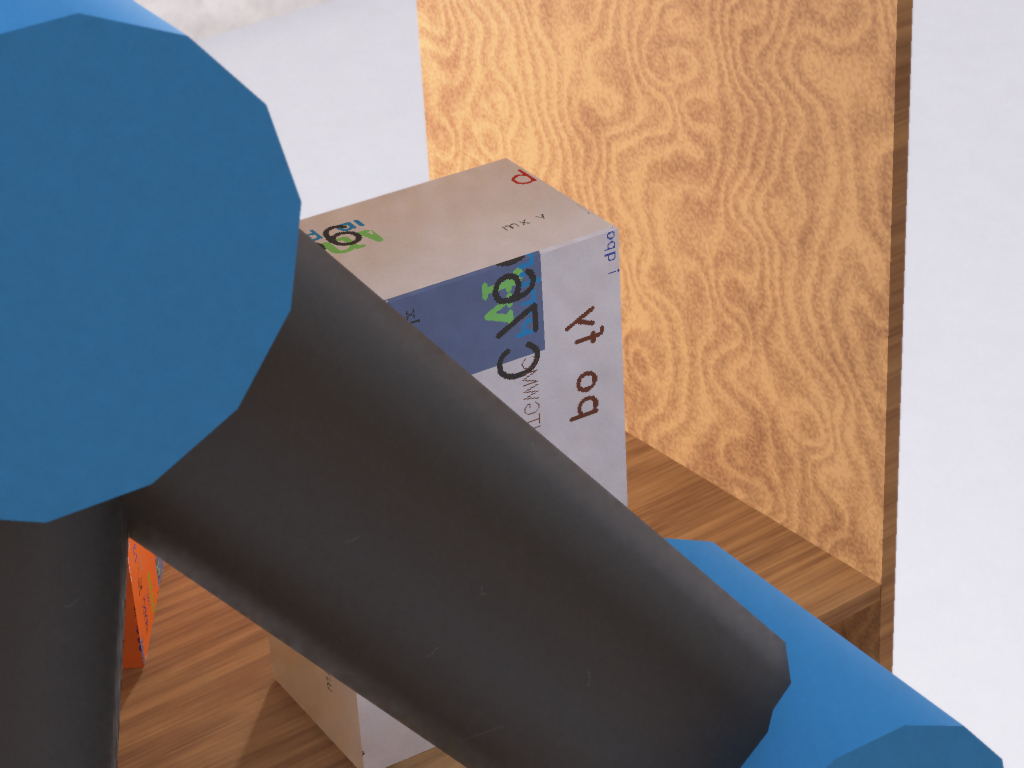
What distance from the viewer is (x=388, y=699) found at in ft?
1.608

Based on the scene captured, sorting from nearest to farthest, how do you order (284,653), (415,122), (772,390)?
1. (284,653)
2. (772,390)
3. (415,122)

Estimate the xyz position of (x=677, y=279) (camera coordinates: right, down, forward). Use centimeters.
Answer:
(5.6, -3.5, 83.5)

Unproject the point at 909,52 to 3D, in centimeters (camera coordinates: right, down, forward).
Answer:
(11.5, -9.6, 71.3)

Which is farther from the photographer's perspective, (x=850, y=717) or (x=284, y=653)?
(x=284, y=653)

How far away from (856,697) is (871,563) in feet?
0.889

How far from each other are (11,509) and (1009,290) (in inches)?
128.53

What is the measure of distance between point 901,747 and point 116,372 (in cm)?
21.2

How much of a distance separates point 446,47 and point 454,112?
0.025 m

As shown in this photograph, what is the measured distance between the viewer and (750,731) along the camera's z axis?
0.525 meters

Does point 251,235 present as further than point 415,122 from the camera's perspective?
No

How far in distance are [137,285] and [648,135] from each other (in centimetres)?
44.9

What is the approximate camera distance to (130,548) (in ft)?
2.515

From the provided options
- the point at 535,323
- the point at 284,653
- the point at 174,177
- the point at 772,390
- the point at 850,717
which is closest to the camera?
the point at 174,177

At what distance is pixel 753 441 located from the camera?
2.728 ft

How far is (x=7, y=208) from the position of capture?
37.2cm

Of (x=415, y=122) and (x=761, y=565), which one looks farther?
(x=415, y=122)

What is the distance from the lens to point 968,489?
310.2 cm

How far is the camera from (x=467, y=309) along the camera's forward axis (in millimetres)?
677

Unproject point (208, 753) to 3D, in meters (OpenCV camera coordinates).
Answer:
(-0.091, 0.111, 0.742)

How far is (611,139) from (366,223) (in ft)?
0.522

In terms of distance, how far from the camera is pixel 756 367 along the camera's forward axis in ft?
2.677

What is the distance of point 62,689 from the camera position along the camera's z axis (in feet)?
1.416
